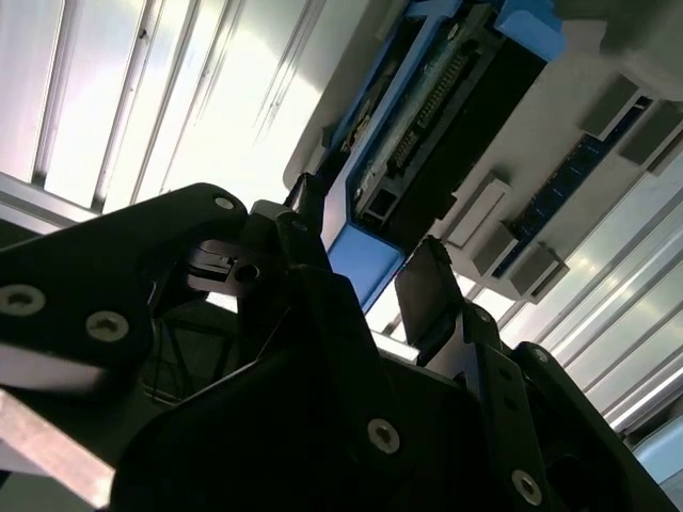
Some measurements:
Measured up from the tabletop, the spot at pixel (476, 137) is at 16 centimeters.
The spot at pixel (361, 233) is 16 centimeters above the tabletop.
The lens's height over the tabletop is 27 centimeters.
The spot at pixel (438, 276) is 16 centimeters above the tabletop.
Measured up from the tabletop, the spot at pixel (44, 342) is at 23 centimeters.
